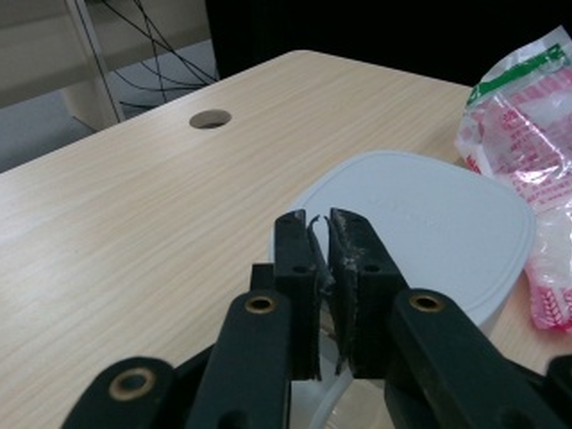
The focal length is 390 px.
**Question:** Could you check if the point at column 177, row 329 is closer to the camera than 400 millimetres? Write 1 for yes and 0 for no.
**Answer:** 1

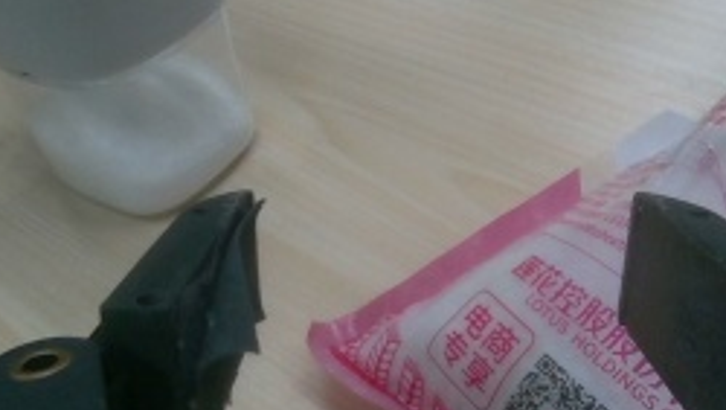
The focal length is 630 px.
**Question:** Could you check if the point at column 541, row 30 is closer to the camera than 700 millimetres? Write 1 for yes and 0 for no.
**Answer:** 1

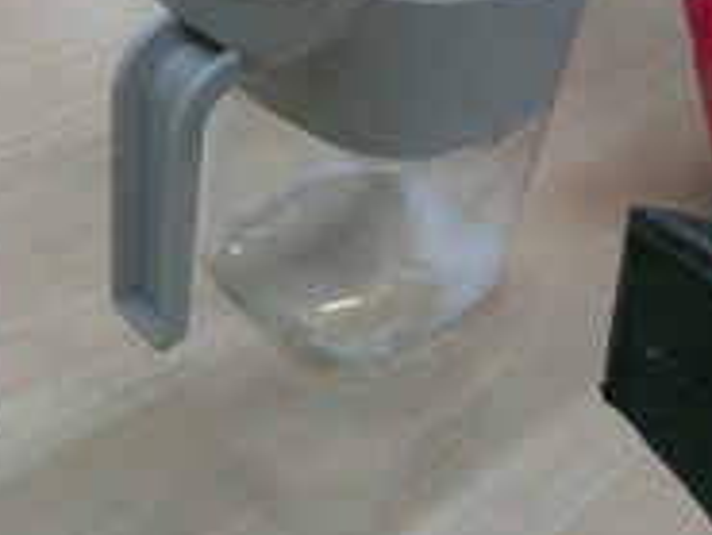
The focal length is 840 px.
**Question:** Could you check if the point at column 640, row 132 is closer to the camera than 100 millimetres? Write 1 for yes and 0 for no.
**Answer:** 0

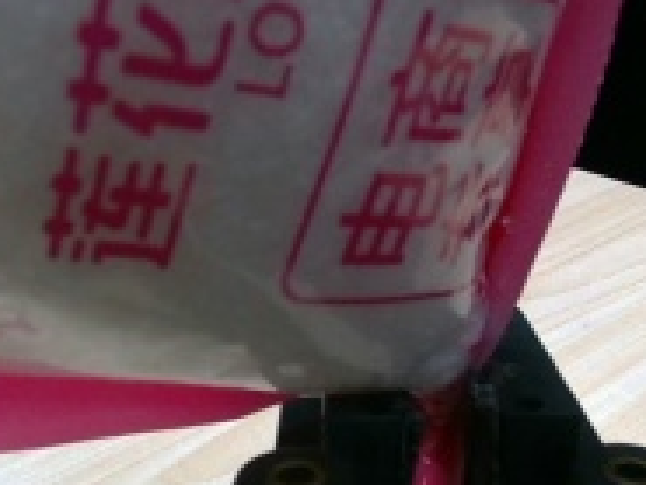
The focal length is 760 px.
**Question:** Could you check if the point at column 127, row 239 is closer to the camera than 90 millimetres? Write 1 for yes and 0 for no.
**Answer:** 1

